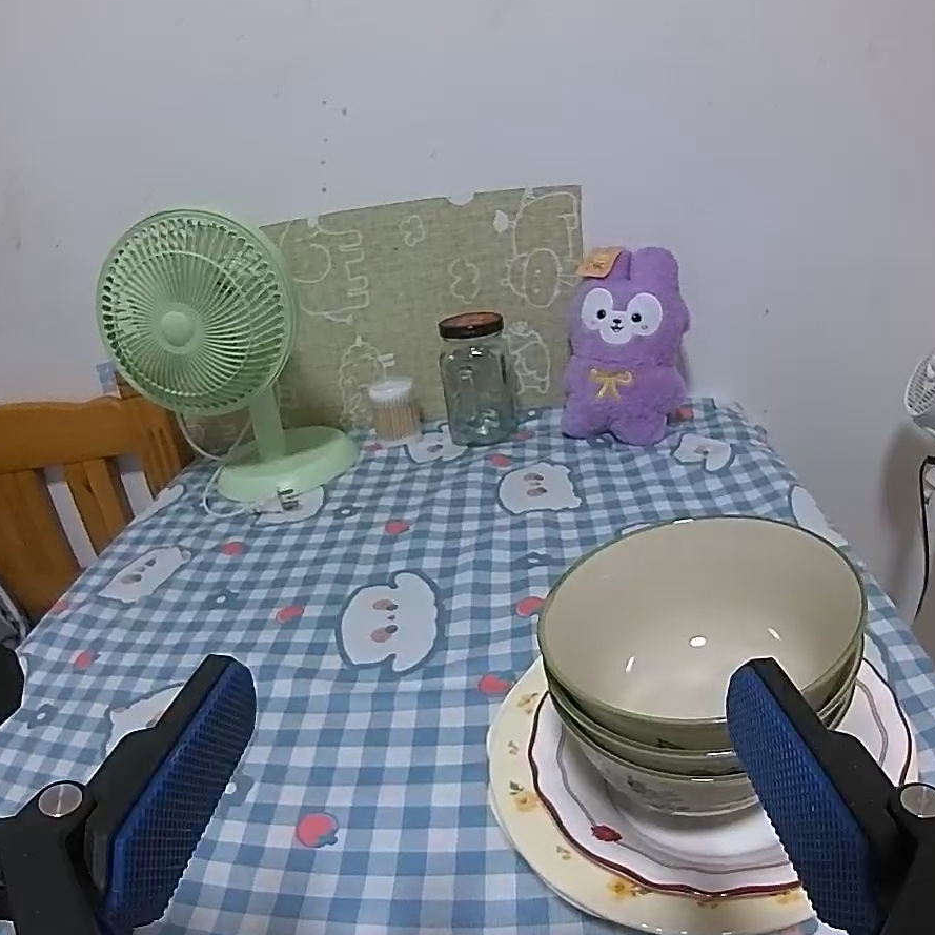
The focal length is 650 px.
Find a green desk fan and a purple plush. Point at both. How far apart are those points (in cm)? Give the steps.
Green desk fan: pixel (196, 334), depth ≈ 55.3 cm
Purple plush: pixel (627, 345), depth ≈ 66.8 cm
Gap across the image ≈ 42.2 cm
Depth gap = 66.8 - 55.3 = 11.5 cm
Total distance = √(gap across the image² + depth gap²) = √(42.2² + 11.5²) = 43.7 cm
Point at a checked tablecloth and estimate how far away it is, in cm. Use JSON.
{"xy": [390, 713], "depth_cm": 37.6}
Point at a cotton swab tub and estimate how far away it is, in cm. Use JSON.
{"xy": [392, 408], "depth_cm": 74.2}
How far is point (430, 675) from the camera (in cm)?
40.3
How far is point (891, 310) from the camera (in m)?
0.73
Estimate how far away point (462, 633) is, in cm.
44.0
